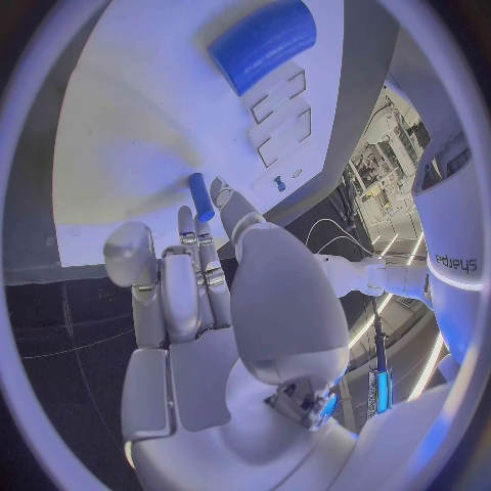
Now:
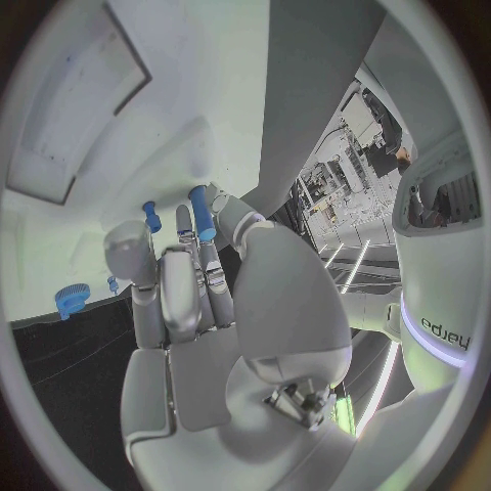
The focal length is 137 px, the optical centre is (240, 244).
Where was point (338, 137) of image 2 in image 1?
[385, 116]
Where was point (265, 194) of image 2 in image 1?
[325, 177]
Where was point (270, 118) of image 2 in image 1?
[332, 133]
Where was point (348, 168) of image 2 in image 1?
[399, 149]
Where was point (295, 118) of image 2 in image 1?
[344, 129]
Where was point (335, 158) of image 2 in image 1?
[384, 138]
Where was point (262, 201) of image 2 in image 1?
[322, 182]
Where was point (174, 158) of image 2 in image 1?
[293, 155]
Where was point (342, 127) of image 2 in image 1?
[388, 104]
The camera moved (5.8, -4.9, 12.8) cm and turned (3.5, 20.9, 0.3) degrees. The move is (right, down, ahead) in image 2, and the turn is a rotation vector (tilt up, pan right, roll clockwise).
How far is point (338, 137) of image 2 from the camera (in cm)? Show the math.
Same point in image 1: (385, 116)
Lens distortion: too large to triangulate
Estimated depth ~ 150.2 cm
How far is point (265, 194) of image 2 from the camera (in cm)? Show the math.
Same point in image 1: (325, 177)
Lens distortion: too large to triangulate
Estimated depth ~ 31.5 cm
